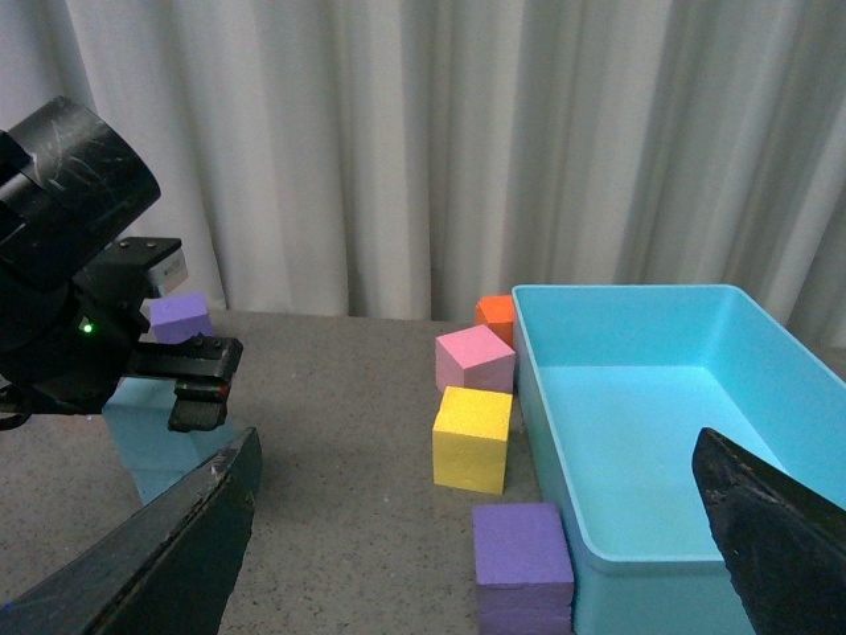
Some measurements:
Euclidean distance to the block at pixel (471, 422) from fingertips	0.334 m.
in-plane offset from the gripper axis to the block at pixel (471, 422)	Right by 0.029 m and down by 0.214 m.
